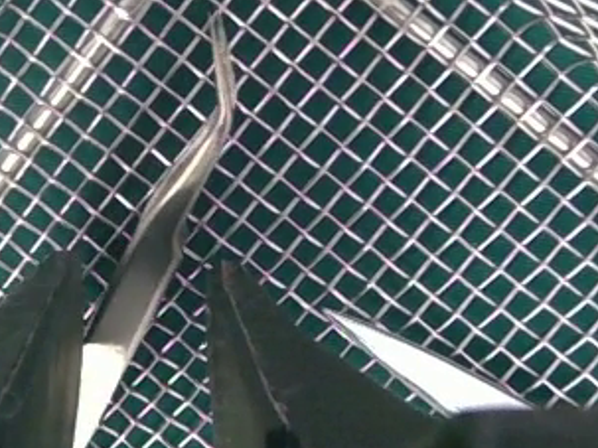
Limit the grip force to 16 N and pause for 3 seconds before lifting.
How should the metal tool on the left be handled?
Grip its body, avoiding the thin tip
What is the distance between the spot at 445,350 and the slim curved silver forceps at 184,174, measured point to point? Roughly is fine. Don't use digits.
six centimetres
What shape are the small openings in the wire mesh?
Diamond-shaped or square
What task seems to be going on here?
A gripper seems to be picking up or placing a metal instrument in a wire mesh basket.
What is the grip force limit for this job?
The grip force limit is 16 N.
How far is the spot at 575,131 from me, looking through this camera? Roughly is fine. Don't use digits.
fifteen centimetres
i need the depth for the slim curved silver forceps at 184,174
Roughly is fine. Don't use digits.
fourteen centimetres
